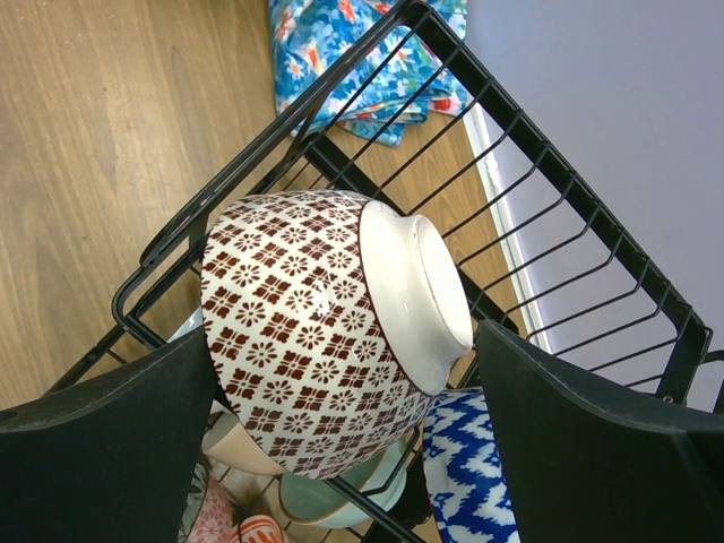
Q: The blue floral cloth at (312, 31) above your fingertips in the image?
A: yes
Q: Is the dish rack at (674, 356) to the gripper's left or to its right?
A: right
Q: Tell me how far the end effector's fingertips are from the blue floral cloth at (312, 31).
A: 0.381 meters
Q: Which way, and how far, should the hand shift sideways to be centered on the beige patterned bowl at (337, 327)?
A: left by 0.002 meters
